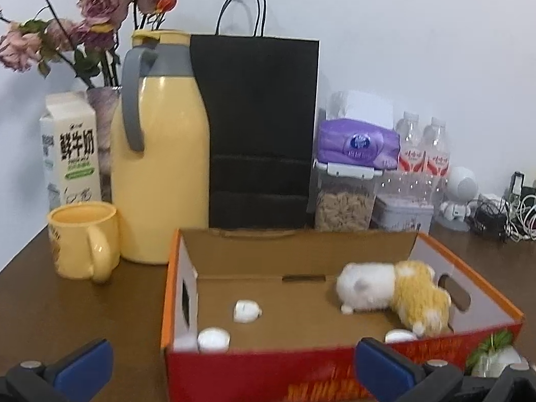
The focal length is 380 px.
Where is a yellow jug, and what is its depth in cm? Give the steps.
Pixel: (159, 172)
Edge pixels: (110, 147), (209, 147)
Size in pixels = 209 - 110 = 99 px
Actual size ≈ 13.2 cm
Depth = focal length · actual size / size in pixels = 380 · 13.2 / 99 = 50.7 cm
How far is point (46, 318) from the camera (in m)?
0.380
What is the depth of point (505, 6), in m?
0.569
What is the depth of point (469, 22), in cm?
59.5
